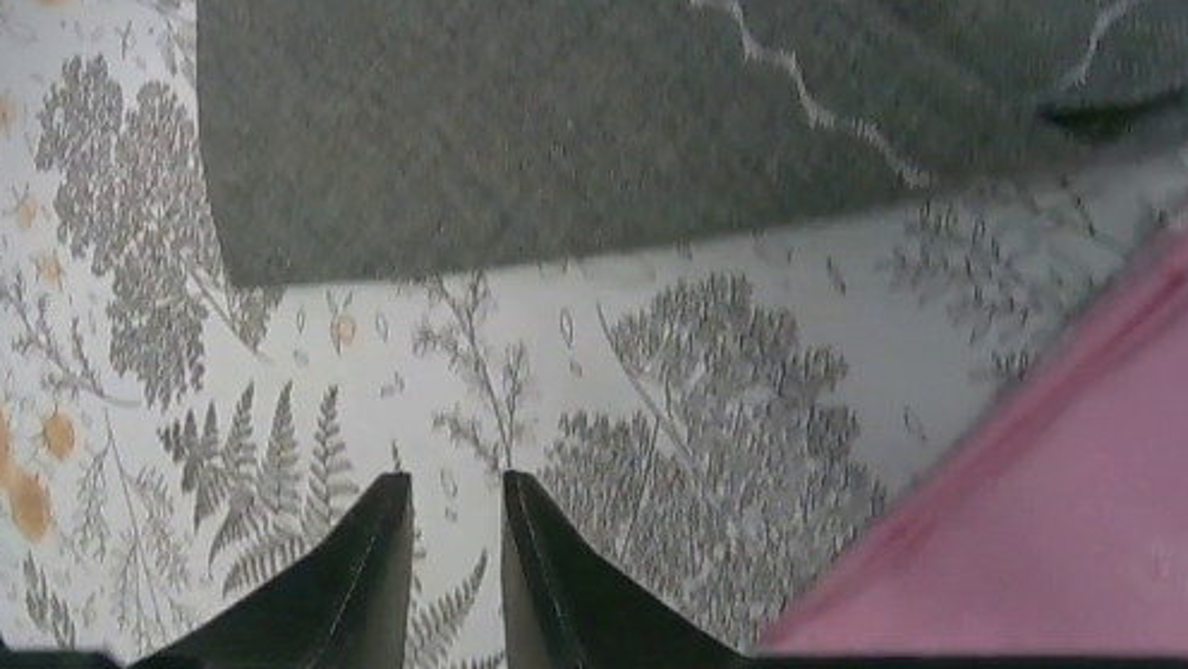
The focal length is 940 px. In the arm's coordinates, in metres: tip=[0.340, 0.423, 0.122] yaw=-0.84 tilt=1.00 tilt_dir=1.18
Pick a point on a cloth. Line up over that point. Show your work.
Cloth: at (1067, 535)
Going straight down, the gripper lands at: (688, 446)
Error right in the image ~ 0.080 m
Error up in the image ~ -0.013 m
Image right, in the arm's axes = (cos(yaw), sin(yaw)) = (cos(-0.84), sin(-0.84)) = (0.667, -0.745)
Image up, in the arm's axes = (-sin(yaw), cos(yaw)) = (0.745, 0.667)
Move = error right * image right + error up * image up = 0.080 * (0.667, -0.745) + (-0.013) * (0.745, 0.667) = (0.044, -0.068) m
Target = tip + move = (0.340, 0.423) + (0.044, -0.068) = (0.384, 0.355) m
Distance to move = sqrt(0.044**2 + (-0.068)**2) = 0.081 m
Lined up already (within 0.02 m)? 0.081 >= 0.02, so no
